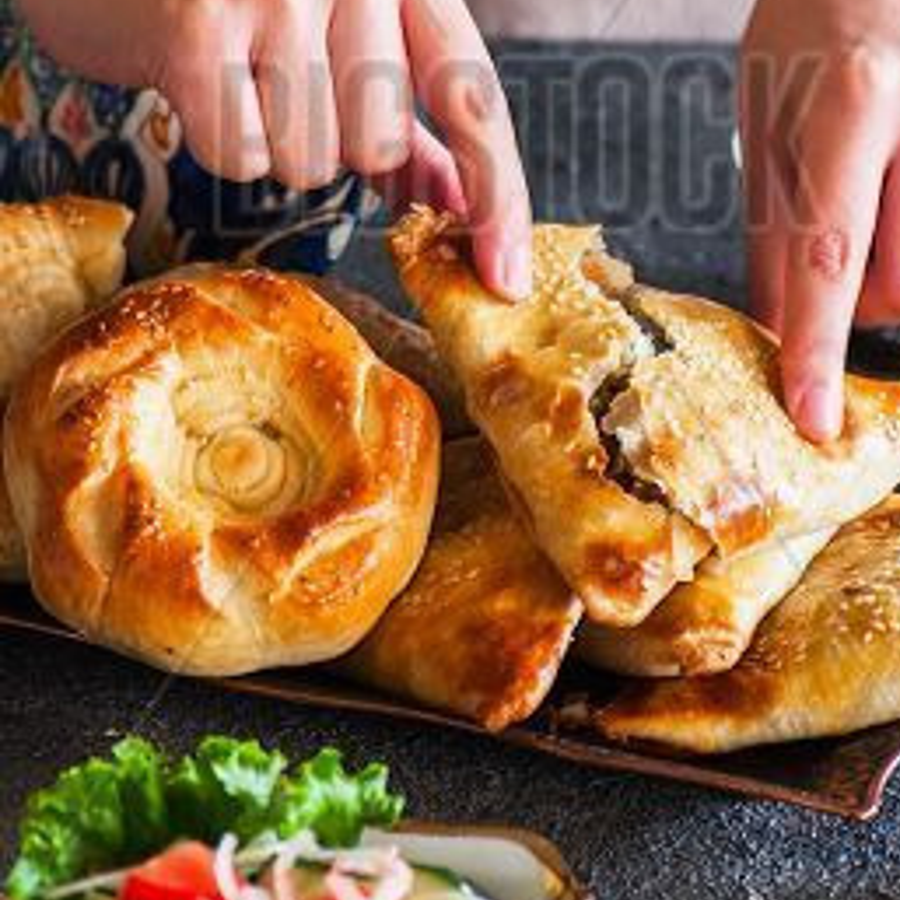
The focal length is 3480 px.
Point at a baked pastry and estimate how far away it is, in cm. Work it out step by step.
Location: (646, 414)
Edges: (407, 288), (863, 506)
Apparent size = sqrt((863 - 407)^2 + (506 - 288)^2) = 505 px
Physical size: about 11.9 cm
Depth = focal length * physical size / apparent size = 3480 * 11.9 / 505 = 82.0 cm
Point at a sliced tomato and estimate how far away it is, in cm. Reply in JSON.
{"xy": [173, 894], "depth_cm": 69.4}
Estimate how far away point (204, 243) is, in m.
0.932
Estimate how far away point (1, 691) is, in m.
0.817
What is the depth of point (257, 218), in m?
0.934
